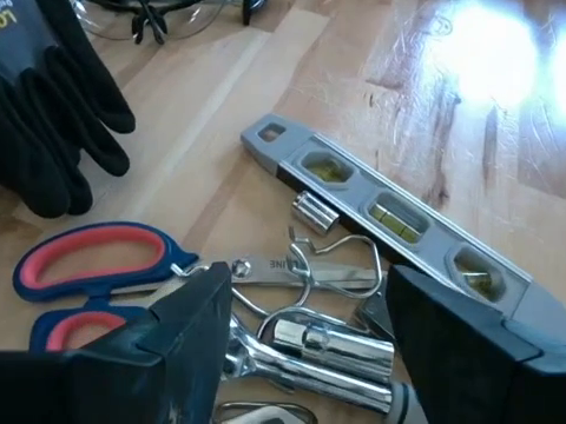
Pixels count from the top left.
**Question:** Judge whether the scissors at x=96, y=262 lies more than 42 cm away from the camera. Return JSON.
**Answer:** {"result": false}

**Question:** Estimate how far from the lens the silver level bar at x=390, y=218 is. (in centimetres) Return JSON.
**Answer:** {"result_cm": 23}

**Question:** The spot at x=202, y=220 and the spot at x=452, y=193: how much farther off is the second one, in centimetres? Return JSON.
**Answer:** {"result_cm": 4}

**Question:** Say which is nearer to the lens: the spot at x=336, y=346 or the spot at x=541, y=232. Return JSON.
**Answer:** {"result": "spot at x=336, y=346"}

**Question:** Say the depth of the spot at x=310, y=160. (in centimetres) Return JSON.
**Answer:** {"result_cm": 25}

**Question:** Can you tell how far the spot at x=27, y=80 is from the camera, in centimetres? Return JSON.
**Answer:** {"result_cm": 18}

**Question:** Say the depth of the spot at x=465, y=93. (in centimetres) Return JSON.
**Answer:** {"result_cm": 33}

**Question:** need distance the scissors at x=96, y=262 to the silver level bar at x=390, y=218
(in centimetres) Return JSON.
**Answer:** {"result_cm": 17}

